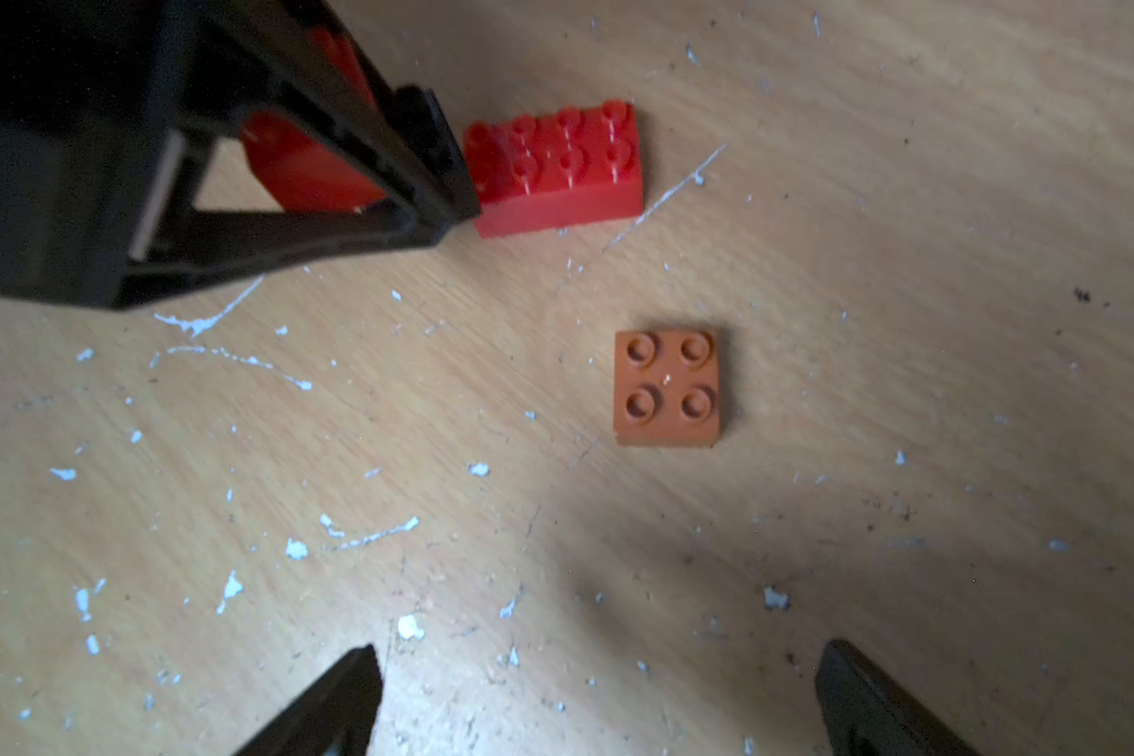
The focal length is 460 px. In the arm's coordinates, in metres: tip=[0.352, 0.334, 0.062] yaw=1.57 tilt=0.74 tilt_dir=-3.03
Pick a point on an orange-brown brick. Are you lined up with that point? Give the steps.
Orange-brown brick: pixel (668, 363)
Going straight down, the gripper lands at: (605, 626)
Error right in the picture ~ 0.021 m
Error up in the picture ~ 0.073 m
Picture right, in the arm's axes = (cos(yaw), sin(yaw)) = (cos(1.57), sin(1.57)) = (0.001, 1.000)
Picture up, in the arm's axes = (-sin(yaw), cos(yaw)) = (-1.000, 0.001)
Move = error right * picture right + error up * picture up = 0.021 * (0.001, 1.000) + 0.073 * (-1.000, 0.001) = (-0.073, 0.021) m
Target = tip + move = (0.352, 0.334) + (-0.073, 0.021) = (0.279, 0.355) m
Distance to move = sqrt((-0.073)**2 + 0.021**2) = 0.076 m
Lined up (within 0.02 m)? 0.076 >= 0.02, so no
